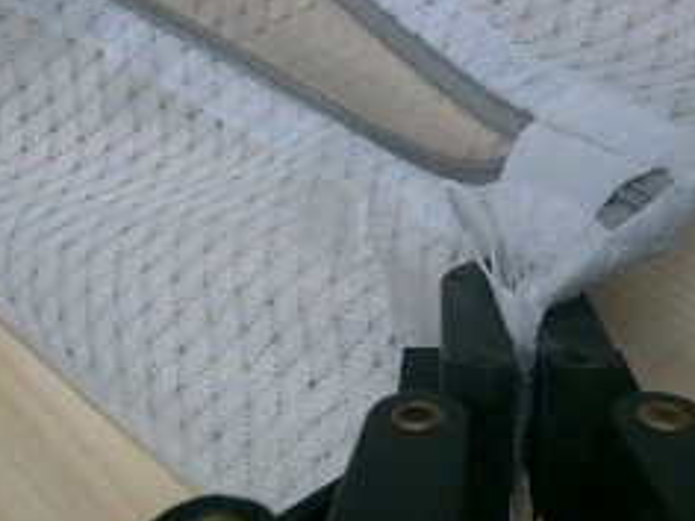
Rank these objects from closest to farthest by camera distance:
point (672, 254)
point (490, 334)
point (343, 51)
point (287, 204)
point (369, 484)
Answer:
point (369, 484), point (490, 334), point (672, 254), point (287, 204), point (343, 51)

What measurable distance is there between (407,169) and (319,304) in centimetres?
3.1

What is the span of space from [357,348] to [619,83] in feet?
0.24

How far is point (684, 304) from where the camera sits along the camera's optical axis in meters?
0.11

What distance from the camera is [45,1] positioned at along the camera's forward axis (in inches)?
6.93

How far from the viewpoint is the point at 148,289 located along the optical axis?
0.447 feet

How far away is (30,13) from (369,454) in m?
0.16

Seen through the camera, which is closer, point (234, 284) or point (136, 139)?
point (234, 284)

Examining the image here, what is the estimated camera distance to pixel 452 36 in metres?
0.15

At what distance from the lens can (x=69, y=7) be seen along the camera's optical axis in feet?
0.57

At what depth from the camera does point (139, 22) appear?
0.550ft

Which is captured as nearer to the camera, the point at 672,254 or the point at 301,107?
the point at 672,254

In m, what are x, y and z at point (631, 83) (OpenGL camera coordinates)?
(0.055, 0.035, -0.118)

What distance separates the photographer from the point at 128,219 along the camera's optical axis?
6.15 inches

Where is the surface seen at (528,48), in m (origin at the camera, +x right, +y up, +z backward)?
(0.039, 0.046, -0.134)

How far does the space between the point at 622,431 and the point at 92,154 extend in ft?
0.47

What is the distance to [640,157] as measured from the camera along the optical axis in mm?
106

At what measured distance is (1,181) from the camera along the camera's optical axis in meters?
0.17

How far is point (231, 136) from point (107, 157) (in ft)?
0.12

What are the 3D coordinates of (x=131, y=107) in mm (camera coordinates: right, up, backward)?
(-51, 37, -164)

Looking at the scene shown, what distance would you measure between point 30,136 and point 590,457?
0.15 m

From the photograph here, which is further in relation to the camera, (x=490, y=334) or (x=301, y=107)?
(x=301, y=107)

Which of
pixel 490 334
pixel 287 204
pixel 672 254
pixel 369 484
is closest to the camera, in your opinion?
pixel 369 484
